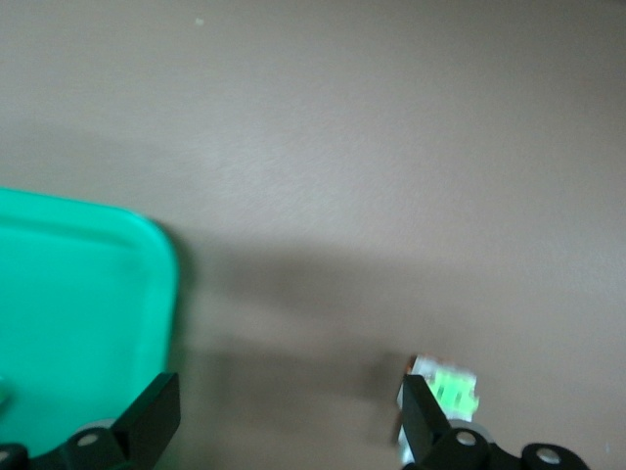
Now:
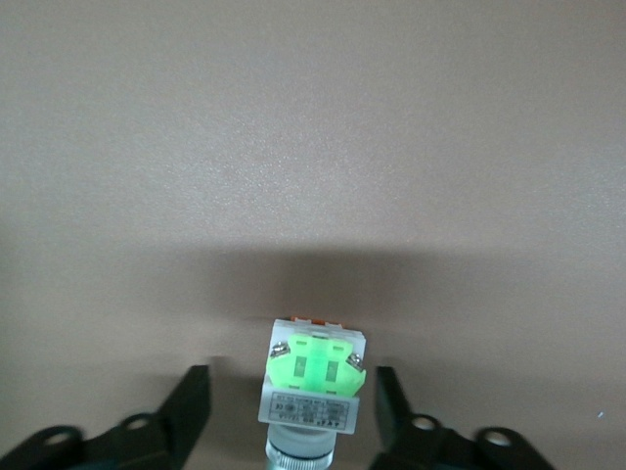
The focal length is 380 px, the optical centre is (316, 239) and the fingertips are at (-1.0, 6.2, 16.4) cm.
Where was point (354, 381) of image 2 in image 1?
[471, 407]
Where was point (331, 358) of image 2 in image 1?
[459, 389]
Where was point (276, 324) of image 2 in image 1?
[419, 359]
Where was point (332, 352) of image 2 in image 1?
[460, 385]
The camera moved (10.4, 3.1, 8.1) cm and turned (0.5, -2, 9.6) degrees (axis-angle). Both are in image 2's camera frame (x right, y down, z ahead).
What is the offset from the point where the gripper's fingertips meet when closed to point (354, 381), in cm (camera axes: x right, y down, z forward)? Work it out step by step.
Same point in image 1: (471, 407)
Lens distortion: small
Corrected for the turn = (471, 407) rotated by (-0.5, 2, -9.6) degrees = (514, 384)
Shift in x = 514 - 354 = 160 px
Pixels from centre = 514 - 316 = 198 px
Depth = (focal length * move right - pixels from centre * move ahead) / shift = (380 * 10.4 - 198 * 8.1) / 160 = (3952 - 1603.8) / 160 = 2348.2 / 160 = 14.7 cm
Right of the camera = (x - centre x) * depth / focal length = (354 - 316) * 14.7 / 380 = 1.5 cm
Down from the camera = (y - centre y) * depth / focal length = (381 - 239) * 14.7 / 380 = 5.5 cm
From the fingertips = (right, down, depth) - fingertips = (1.5, 5.5, 14.7) - (-1.0, 6.2, 16.4) = (2.5, -0.7, -1.7) cm
Between the fingers? maybe
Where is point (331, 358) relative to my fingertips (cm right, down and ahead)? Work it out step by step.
Same point in image 1: (459, 389)
Lens distortion: small
Corrected for the turn = (459, 389) rotated by (-0.5, 2, -9.6) degrees = (499, 368)
Shift in x = 499 - 331 = 168 px
Pixels from centre = 499 - 316 = 183 px
Depth = (focal length * move right - pixels from centre * move ahead) / shift = (380 * 10.4 - 183 * 8.1) / 168 = (3952 - 1482.3) / 168 = 2469.7 / 168 = 14.7 cm
Right of the camera = (x - centre x) * depth / focal length = (331 - 316) * 14.7 / 380 = 0.6 cm
Down from the camera = (y - centre y) * depth / focal length = (358 - 239) * 14.7 / 380 = 4.6 cm
From the fingertips = (right, down, depth) - fingertips = (0.6, 4.6, 14.7) - (-1.0, 6.2, 16.4) = (1.6, -1.6, -1.7) cm
Between the fingers? maybe
